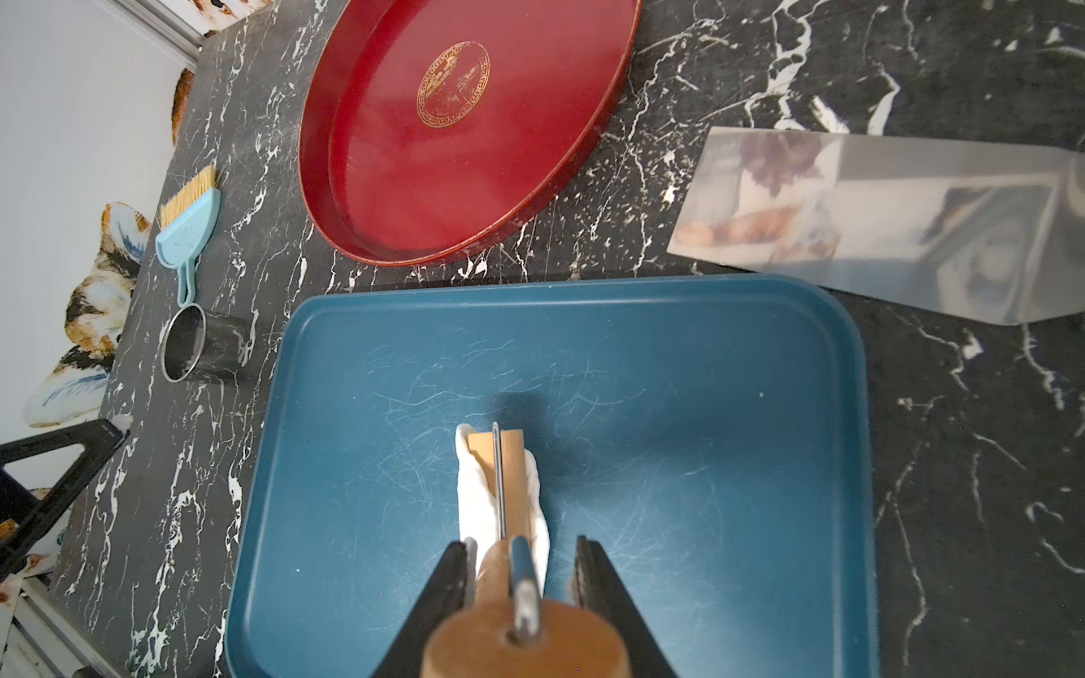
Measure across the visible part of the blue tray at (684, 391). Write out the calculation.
Physical size ≈ 39.0 cm
Edges: (253, 480), (870, 474)
Size in the image = √((870 − 253)² + (480 − 474)²) = 617 px
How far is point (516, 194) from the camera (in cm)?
25.7
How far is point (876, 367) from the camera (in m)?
0.162
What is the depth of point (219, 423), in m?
0.359
